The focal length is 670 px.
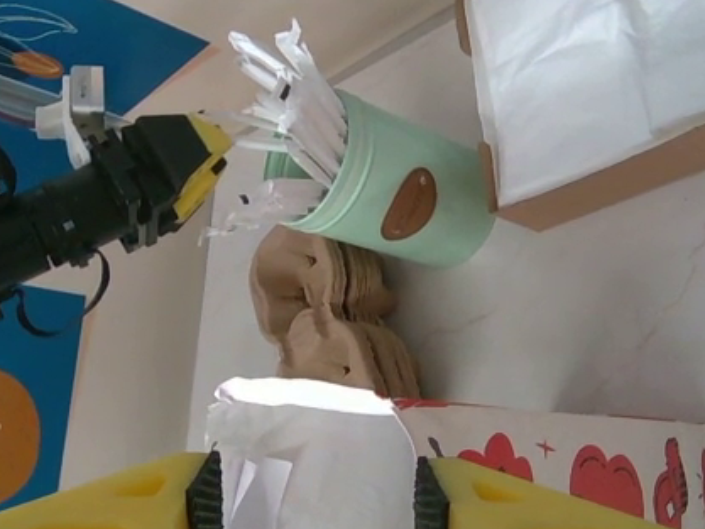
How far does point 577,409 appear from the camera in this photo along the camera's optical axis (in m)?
0.448

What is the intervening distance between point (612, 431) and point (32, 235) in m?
0.355

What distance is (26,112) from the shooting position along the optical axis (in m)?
0.827

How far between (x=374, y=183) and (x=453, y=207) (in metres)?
0.077

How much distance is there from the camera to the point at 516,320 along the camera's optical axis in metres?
0.498

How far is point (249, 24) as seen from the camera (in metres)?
0.682

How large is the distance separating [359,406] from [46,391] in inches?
27.42

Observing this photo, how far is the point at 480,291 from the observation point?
529 mm

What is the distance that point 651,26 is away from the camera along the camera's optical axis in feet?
1.357

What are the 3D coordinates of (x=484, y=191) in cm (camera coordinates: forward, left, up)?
(52.2, -10.2, 5.7)

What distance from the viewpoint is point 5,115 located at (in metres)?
0.813

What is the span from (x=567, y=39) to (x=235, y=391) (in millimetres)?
333

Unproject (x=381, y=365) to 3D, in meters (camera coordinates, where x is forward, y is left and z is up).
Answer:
(0.497, -0.021, -0.075)

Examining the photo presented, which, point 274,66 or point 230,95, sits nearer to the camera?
point 274,66

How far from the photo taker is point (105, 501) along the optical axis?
7.3 cm

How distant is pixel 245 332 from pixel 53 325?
259 mm

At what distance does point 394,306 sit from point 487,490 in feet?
1.675

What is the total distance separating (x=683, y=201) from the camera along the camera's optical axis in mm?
422

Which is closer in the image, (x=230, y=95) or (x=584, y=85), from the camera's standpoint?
(x=584, y=85)

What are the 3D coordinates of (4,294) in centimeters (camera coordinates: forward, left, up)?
(42.5, 23.1, -2.0)

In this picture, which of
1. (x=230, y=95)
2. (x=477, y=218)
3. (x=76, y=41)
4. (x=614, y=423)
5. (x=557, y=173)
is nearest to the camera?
(x=614, y=423)

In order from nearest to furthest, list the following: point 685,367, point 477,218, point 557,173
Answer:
point 685,367 < point 557,173 < point 477,218

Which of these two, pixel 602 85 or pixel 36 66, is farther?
pixel 36 66
